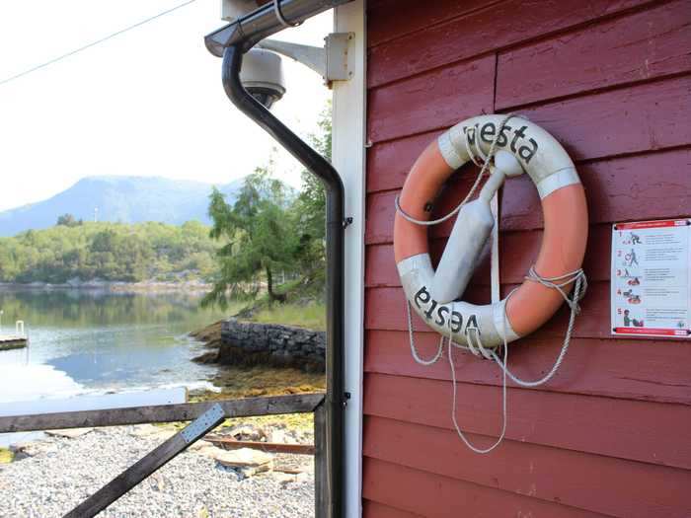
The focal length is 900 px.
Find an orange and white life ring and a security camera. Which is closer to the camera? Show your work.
Orange and white life ring: at (554, 236), depth ≈ 289.7 cm
Security camera: at (263, 76), depth ≈ 391.8 cm
Comparison: 289.7 < 391.8
Closer: orange and white life ring
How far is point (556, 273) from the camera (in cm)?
288.8
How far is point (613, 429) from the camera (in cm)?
287.2
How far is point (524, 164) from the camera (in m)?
2.990
